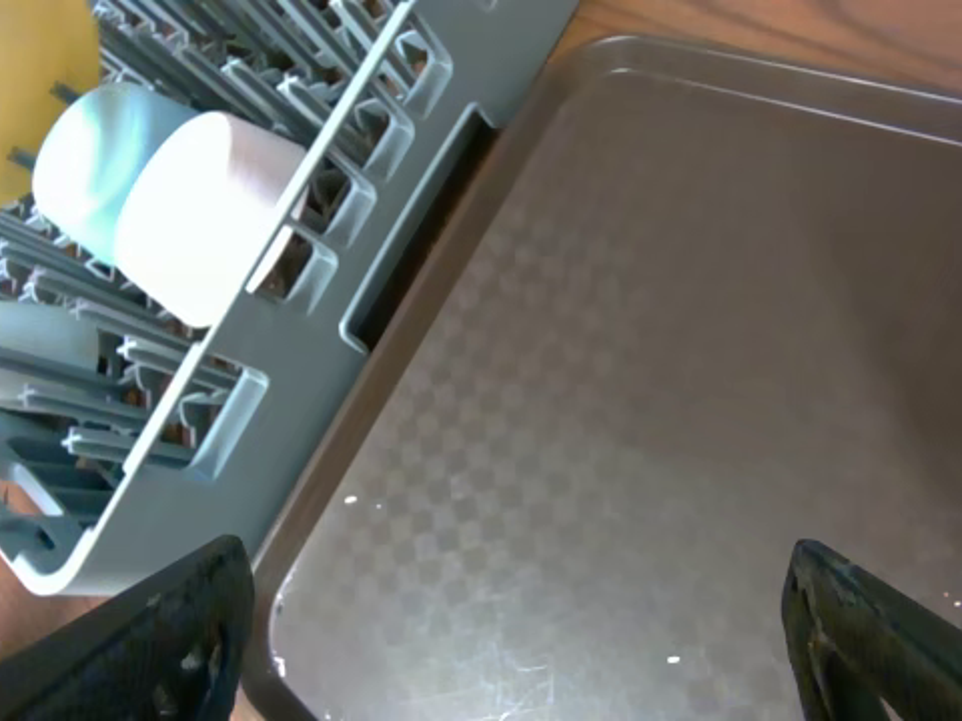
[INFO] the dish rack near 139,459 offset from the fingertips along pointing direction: 17.0 cm
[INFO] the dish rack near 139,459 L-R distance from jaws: 16.6 cm to the left
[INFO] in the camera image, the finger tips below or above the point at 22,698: above
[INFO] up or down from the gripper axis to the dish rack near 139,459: down
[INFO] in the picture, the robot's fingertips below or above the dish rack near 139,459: below
